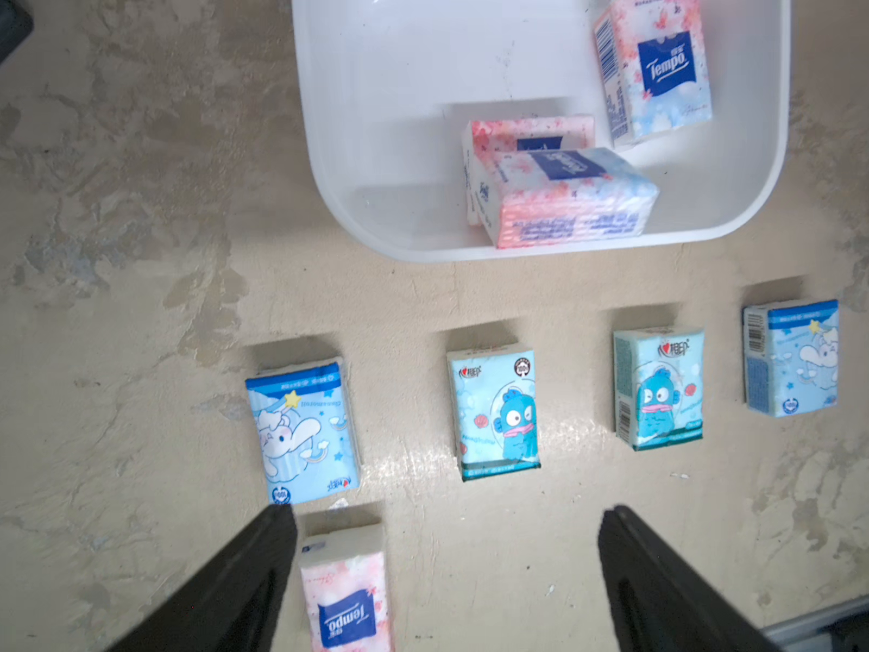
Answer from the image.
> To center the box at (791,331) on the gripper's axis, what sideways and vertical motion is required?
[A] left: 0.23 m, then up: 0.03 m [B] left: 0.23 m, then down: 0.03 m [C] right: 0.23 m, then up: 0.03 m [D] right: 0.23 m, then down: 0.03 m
[D]
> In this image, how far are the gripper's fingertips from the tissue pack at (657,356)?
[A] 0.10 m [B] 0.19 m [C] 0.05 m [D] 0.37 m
[B]
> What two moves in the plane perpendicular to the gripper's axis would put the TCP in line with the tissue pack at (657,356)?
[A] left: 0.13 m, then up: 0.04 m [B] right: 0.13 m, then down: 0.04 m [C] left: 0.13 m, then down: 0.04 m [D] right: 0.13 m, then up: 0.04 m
[B]
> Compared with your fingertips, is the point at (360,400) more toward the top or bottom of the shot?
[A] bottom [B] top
[B]
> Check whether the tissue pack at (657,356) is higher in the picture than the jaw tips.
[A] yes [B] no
[A]
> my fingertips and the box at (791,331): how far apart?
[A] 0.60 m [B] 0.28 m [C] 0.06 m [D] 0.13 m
[B]
